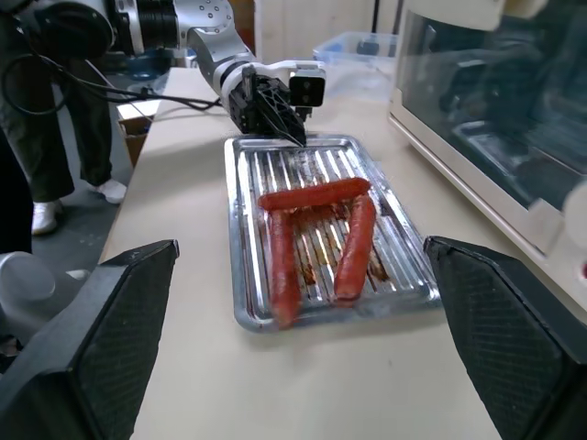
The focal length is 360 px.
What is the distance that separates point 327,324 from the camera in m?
0.222

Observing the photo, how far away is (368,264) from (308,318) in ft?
0.189

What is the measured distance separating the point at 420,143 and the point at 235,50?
0.225 metres

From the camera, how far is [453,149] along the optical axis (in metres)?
0.320

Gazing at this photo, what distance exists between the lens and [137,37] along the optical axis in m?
0.360

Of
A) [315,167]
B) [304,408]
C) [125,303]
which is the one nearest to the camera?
[125,303]

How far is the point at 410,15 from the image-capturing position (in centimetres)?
36.7

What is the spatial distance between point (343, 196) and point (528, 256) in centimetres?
13.6

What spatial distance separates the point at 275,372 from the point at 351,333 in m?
0.052

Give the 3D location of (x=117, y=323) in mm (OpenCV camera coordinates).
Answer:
(-31, 19, 66)

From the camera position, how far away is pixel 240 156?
0.363m

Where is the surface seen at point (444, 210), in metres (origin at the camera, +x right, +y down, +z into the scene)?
(0.143, -0.009, 0.330)

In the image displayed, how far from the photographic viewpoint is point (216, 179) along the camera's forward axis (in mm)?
351

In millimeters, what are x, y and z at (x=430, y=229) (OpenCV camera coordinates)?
(120, 8, 306)

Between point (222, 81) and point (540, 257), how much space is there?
1.081ft

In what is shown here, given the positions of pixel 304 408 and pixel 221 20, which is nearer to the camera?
pixel 304 408

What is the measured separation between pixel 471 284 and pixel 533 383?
2.3 cm

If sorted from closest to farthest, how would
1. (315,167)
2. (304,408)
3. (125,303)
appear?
(125,303) → (304,408) → (315,167)

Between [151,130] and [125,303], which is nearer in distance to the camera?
[125,303]

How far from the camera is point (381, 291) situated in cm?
23.3

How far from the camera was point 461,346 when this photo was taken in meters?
0.083

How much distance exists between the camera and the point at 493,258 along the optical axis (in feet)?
0.249

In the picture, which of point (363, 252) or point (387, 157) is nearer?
point (363, 252)
